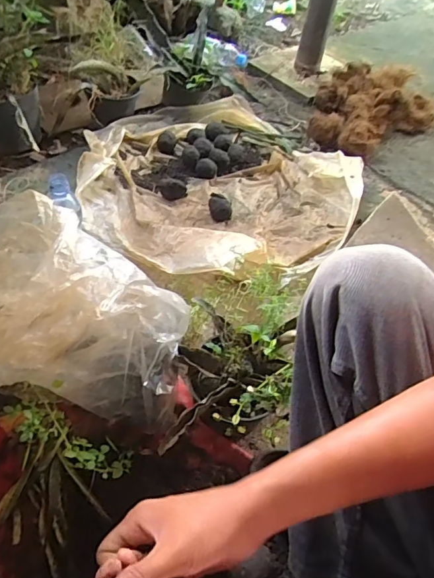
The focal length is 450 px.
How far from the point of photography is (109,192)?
107.8cm

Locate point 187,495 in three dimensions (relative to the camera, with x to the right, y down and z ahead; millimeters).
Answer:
(-22, 154, 332)

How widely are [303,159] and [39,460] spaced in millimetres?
976

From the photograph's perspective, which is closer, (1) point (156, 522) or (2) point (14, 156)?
(1) point (156, 522)

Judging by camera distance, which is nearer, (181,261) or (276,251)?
(181,261)

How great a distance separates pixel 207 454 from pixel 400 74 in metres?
1.40

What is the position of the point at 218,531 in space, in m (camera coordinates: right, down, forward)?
(0.001, 0.164, 0.302)

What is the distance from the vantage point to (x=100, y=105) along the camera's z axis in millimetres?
1135

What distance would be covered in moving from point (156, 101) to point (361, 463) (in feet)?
4.28

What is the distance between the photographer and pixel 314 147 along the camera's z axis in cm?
126.8

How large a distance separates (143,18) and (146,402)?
1038 mm

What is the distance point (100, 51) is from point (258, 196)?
56.7 centimetres

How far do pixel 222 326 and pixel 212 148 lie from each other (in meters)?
0.67

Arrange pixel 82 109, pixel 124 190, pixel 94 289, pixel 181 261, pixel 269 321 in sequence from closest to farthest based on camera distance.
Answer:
pixel 94 289
pixel 269 321
pixel 181 261
pixel 124 190
pixel 82 109

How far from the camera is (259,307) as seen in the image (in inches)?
25.11

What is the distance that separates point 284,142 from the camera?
1283 millimetres

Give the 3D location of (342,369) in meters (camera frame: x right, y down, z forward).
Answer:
(0.119, 0.076, 0.431)

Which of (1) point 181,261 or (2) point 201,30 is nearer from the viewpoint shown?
(1) point 181,261

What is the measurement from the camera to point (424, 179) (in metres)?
1.24

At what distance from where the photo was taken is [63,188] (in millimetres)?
724

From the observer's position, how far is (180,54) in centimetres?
127.1

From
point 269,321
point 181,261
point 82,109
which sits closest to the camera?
point 269,321

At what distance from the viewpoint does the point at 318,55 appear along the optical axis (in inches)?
62.25
